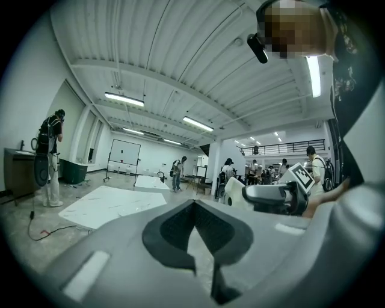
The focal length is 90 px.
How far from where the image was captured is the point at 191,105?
2552 millimetres

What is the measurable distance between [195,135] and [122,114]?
3.810 m

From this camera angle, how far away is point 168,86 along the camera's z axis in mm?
1678

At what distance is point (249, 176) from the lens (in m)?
4.472

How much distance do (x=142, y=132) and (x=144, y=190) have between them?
12.955 feet

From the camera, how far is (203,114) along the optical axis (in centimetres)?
296.7

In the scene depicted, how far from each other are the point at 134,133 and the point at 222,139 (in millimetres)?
4845

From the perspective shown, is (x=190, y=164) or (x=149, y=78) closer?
(x=149, y=78)

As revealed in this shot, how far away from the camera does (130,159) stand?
3389mm

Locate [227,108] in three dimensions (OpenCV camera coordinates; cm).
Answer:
(99.7, -134.9, 241.9)

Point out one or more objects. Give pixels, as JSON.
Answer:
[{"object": "table", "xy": [102, 204]}]

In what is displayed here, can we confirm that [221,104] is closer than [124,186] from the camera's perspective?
Yes

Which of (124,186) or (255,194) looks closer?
(255,194)

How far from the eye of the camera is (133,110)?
289.1 cm

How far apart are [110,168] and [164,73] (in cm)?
568.7

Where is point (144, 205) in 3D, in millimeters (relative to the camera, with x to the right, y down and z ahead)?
(-415, 438, 648)

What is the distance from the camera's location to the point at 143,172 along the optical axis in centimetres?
468.0

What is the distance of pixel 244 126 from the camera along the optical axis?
284.5 cm
